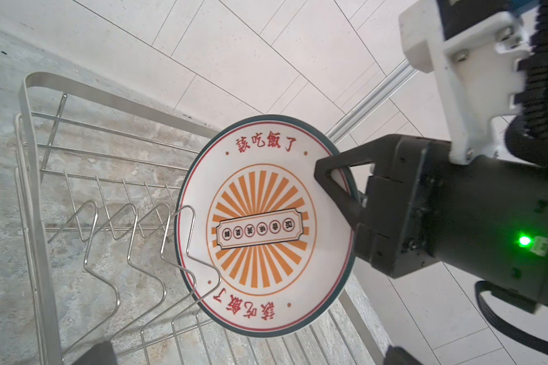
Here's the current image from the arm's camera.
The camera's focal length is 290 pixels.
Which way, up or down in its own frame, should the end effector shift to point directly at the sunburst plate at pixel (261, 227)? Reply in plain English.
In the gripper frame, the vertical direction toward the sunburst plate at pixel (261, 227) is down.
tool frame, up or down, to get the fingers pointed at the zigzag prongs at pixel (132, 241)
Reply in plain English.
For pointing at the zigzag prongs at pixel (132, 241), the required vertical shift in the end effector's frame is down.
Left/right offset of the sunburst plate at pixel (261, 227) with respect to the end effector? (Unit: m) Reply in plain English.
For the fingers to line up with the sunburst plate at pixel (261, 227), the hand should shift 0.011 m right.
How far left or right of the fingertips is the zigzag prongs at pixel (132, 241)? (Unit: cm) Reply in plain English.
The off-center distance of the zigzag prongs at pixel (132, 241) from the gripper centerline is 12.2 cm left.
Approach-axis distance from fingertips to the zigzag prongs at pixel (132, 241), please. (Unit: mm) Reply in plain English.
Only counting the approach direction, the zigzag prongs at pixel (132, 241) is forward of the fingertip plane by 180 mm.
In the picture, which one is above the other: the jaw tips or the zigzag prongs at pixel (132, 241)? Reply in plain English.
The zigzag prongs at pixel (132, 241) appears above the jaw tips in the picture.
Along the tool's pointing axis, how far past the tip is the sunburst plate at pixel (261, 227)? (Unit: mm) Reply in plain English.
Measured along the approach axis, the fingertips are short of the sunburst plate at pixel (261, 227) by 175 mm.
